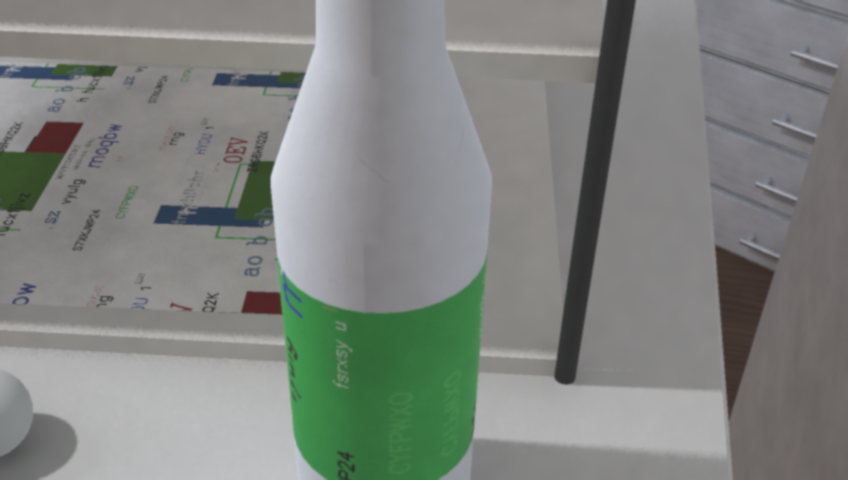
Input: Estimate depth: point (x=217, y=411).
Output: Depth: 384 mm.
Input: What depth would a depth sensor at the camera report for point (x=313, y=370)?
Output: It's about 283 mm away.
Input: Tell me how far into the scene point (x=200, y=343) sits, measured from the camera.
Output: Approximately 403 mm.
